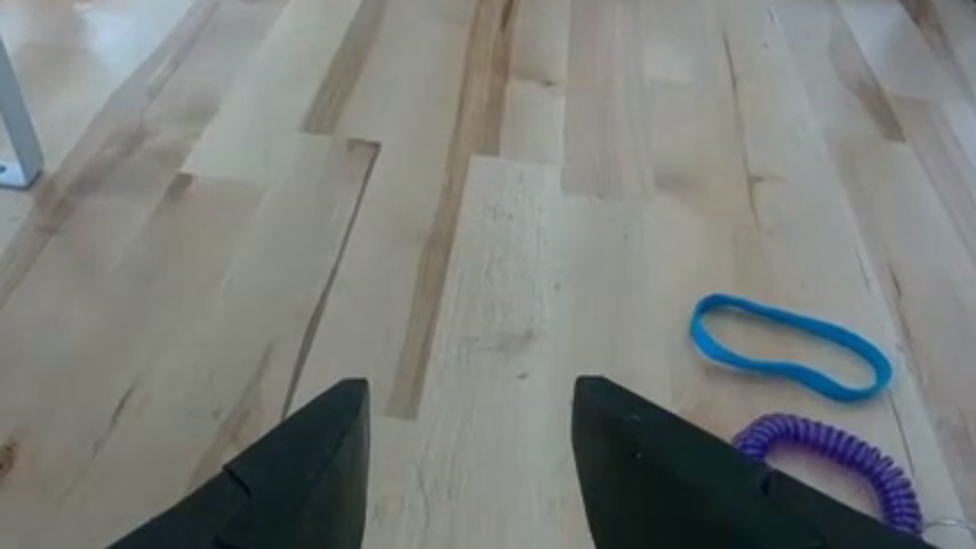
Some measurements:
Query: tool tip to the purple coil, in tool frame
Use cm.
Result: 11.4 right / 7.9 down / 12.0 forward
